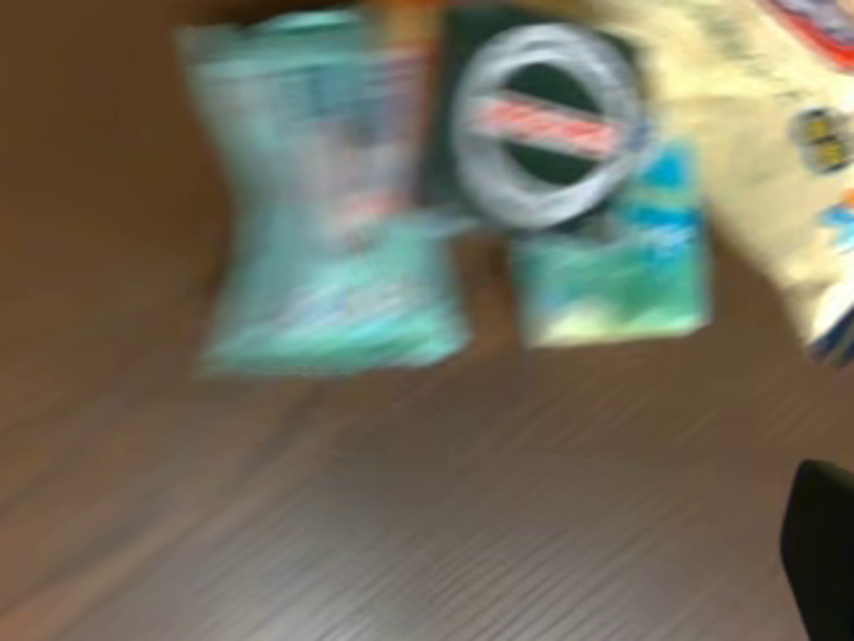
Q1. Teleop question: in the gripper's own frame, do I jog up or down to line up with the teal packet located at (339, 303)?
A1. Down.

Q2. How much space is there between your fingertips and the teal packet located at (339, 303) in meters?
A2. ~0.175 metres.

